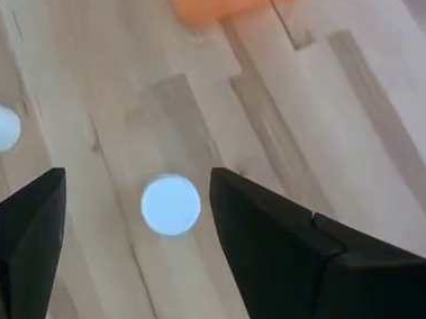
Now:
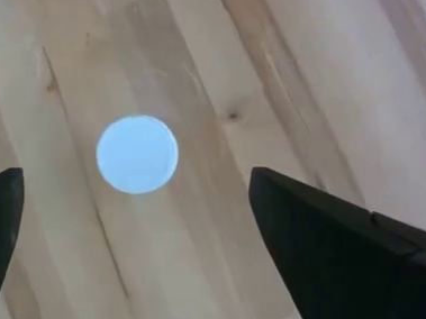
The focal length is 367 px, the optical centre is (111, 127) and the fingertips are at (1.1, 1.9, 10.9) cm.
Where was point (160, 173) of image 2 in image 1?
[189, 220]
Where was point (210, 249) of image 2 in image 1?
[226, 284]
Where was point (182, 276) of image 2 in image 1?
[203, 306]
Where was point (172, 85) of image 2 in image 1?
[192, 148]
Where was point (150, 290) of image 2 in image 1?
[176, 316]
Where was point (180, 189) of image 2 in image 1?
[201, 234]
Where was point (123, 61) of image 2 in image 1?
[153, 128]
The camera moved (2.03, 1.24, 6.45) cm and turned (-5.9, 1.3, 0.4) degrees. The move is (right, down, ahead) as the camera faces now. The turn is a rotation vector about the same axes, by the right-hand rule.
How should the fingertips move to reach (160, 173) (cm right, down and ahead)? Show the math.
Match in image 1: (189, 220)
Lens distortion: small
Without the rotation = (189, 220) rotated by (5.9, -1.3, -0.4) degrees = (179, 180)
Shift in x = 179 − 160 = 19 px
Pixels from centre = 179 − 111 = 68 px
Depth = (focal length × move right − pixels from centre × move ahead) / shift = (367 × 2.03 − 68 × 6.45) / 19 = (745.01 − 438.6) / 19 = 306.41 / 19 = 16.1 cm
Right of the camera = (x − centre x) × depth / focal length = (160 − 111) × 16.1 / 367 = 2.1 cm
Down from the camera = (y − centre y) × depth / focal length = (173 − 127) × 16.1 / 367 = 2.0 cm
From the fingertips = (right, down, depth) − fingertips = (2.1, 2.0, 16.1) − (1.1, 1.9, 10.9) = (1.0, 0.1, 5.2) cm
Would the fingertips close on that exact spot? no
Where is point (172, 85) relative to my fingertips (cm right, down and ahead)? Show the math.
Match in image 1: (192, 148)
Lens distortion: small
Without the rotation = (192, 148) rotated by (5.9, -1.3, -0.4) degrees = (183, 110)
Shift in y = 110 − 85 = 25 px
Pixels from centre = 110 − 127 = -17 px
Depth = (focal length × move down − pixels from centre × move ahead) / shift = (367 × 1.24 − (-17) × 6.45) / 25 = (455.08 − (-109.65)) / 25 = 564.73 / 25 = 22.6 cm
Right of the camera = (x − centre x) × depth / focal length = (172 − 111) × 22.6 / 367 = 3.8 cm
Down from the camera = (y − centre y) × depth / focal length = (85 − 127) × 22.6 / 367 = -2.6 cm
From the fingertips = (right, down, depth) − fingertips = (3.8, -2.6, 22.6) − (1.1, 1.9, 10.9) = (2.7, -4.5, 11.7) cm
Would the fingertips close on that exact spot? no
